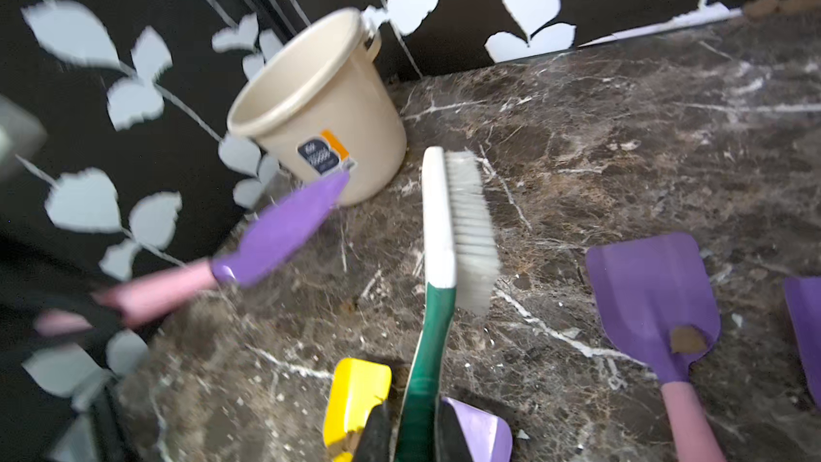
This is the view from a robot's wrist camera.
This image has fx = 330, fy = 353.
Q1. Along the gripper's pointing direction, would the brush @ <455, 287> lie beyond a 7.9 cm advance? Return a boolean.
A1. False

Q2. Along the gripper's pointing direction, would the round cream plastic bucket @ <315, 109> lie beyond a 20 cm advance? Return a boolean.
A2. True

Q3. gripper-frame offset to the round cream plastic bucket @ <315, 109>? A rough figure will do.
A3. The TCP reaches the round cream plastic bucket @ <315, 109> after a tool-frame translation of 11 cm left, 4 cm up and 32 cm forward.

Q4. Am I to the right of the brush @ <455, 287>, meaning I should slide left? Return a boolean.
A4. False

